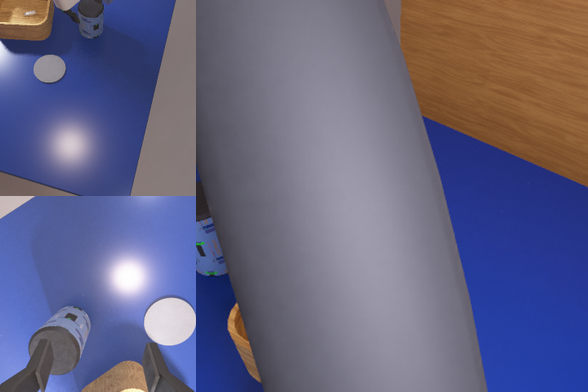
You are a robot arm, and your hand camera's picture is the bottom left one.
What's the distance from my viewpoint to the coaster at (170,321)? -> 0.310 m.
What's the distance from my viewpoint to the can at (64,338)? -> 0.220 m.
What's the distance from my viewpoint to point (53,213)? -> 0.296 m.
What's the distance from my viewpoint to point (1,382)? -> 0.377 m.
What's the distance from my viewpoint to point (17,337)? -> 0.350 m.
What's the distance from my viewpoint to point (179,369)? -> 0.331 m.
